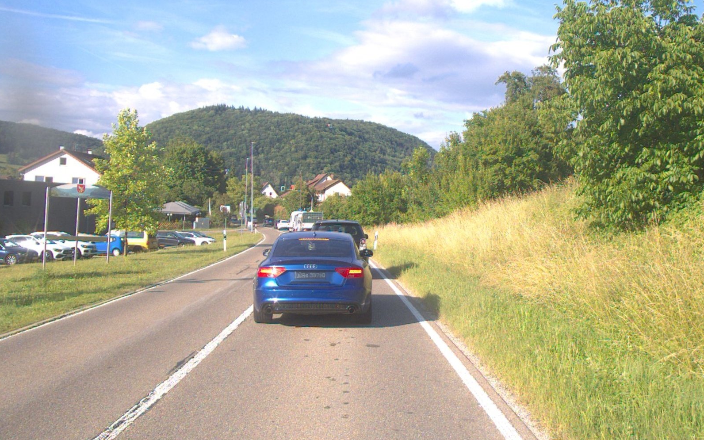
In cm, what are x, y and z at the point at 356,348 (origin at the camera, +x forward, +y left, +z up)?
(892, -5, -153)

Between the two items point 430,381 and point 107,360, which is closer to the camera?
point 430,381

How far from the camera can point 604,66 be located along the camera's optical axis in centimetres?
1461

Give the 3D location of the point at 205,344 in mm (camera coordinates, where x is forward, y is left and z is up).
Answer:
(9127, 1842, -1504)

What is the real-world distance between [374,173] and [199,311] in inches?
2671

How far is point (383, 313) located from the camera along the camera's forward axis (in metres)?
12.5

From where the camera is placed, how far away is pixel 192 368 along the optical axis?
7729mm

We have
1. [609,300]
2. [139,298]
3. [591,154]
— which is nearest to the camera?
[609,300]

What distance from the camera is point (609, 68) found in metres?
14.7

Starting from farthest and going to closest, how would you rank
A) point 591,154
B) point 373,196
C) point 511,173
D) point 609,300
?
point 373,196 > point 511,173 > point 591,154 > point 609,300

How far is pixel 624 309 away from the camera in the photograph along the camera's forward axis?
8.65 meters

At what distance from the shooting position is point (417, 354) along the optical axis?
27.9 feet

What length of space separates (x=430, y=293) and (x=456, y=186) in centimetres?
2562

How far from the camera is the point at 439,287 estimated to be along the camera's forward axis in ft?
48.3

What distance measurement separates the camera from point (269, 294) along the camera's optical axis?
1023 centimetres

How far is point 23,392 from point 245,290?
10165 mm

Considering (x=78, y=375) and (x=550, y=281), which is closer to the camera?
(x=78, y=375)

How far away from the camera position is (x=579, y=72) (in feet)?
55.2

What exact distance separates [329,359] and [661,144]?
1103cm

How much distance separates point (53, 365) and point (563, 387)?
17.1 feet

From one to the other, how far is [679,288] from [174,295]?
10.6 metres

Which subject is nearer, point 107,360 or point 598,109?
point 107,360

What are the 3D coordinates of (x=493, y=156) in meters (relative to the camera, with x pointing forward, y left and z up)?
(45.31, -9.03, 3.84)
